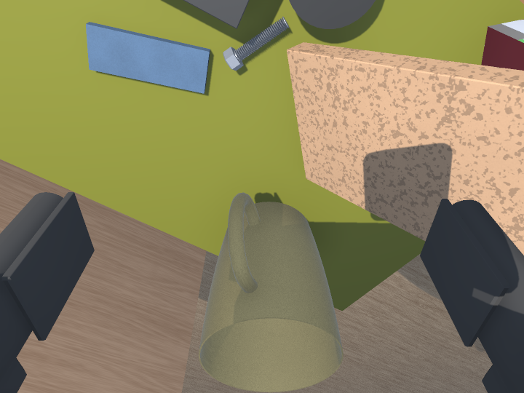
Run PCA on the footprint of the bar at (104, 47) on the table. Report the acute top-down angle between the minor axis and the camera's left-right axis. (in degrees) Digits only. 78
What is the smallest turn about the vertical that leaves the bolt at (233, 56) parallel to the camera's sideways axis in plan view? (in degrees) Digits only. 33
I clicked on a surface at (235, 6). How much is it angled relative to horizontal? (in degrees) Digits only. 0
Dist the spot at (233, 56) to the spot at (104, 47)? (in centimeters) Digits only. 8.4
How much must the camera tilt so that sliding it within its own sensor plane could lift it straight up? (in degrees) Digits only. 53
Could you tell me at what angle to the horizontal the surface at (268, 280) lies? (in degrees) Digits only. 88
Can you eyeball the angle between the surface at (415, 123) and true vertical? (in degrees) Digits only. 37
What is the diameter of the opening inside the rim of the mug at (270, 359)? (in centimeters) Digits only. 9.6
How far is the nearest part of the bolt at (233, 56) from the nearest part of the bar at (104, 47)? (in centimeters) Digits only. 0.9
